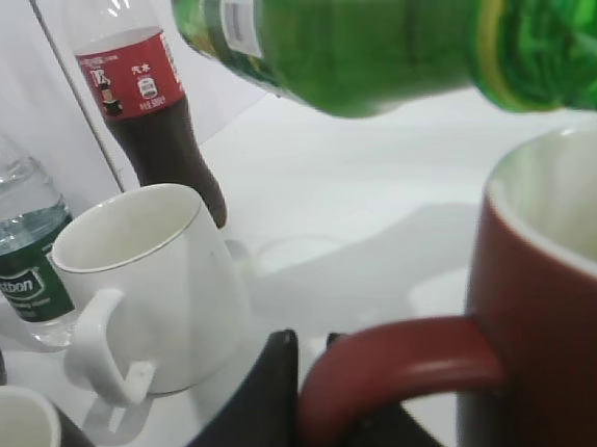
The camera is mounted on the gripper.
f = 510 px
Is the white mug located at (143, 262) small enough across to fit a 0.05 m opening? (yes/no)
no
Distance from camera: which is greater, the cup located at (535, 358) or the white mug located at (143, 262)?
the white mug
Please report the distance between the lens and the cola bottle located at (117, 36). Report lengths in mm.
roughly 333 mm
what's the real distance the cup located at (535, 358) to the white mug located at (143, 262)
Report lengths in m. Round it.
roughly 0.20 m
